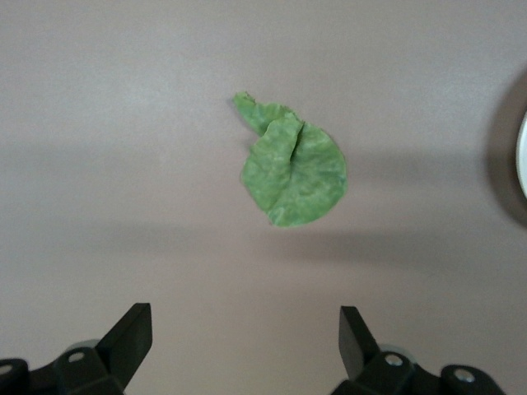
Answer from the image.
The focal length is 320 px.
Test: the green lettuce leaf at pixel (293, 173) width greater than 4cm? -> Yep.
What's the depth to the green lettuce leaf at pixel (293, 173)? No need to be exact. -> 33cm.
